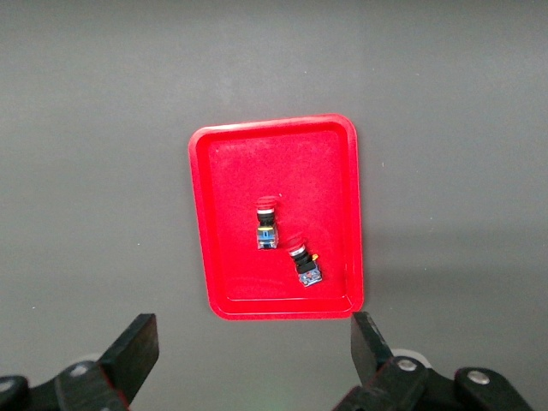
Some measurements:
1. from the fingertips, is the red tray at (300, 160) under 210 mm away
Nope.
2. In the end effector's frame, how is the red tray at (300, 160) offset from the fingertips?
Right: 48 mm / up: 108 mm / forward: 389 mm.
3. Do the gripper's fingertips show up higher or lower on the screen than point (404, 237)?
Lower.
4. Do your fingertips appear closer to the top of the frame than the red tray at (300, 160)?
Nope.
